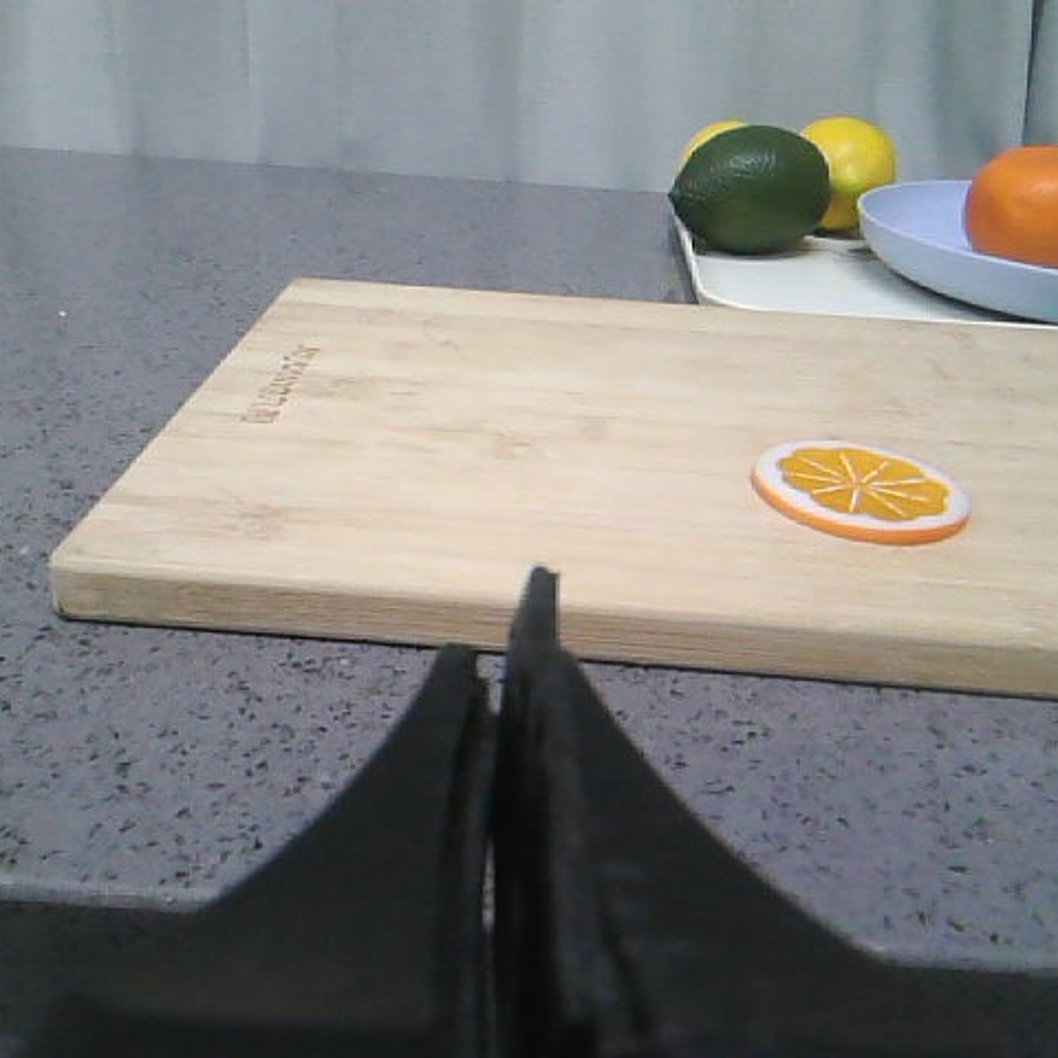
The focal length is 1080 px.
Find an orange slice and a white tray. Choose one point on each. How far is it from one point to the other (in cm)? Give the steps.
Orange slice: pixel (849, 490), depth ≈ 30.0 cm
White tray: pixel (834, 276), depth ≈ 57.2 cm
Gap across the image ≈ 13.4 cm
Depth gap = 57.2 - 30.0 = 27.2 cm
Distance = √(gap across the image² + depth gap²) = √(13.4² + 27.2²) = 30.3 cm
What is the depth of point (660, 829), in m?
0.082
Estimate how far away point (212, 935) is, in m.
0.064
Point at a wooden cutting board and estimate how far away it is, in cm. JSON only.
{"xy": [369, 474], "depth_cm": 30.3}
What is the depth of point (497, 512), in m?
0.287
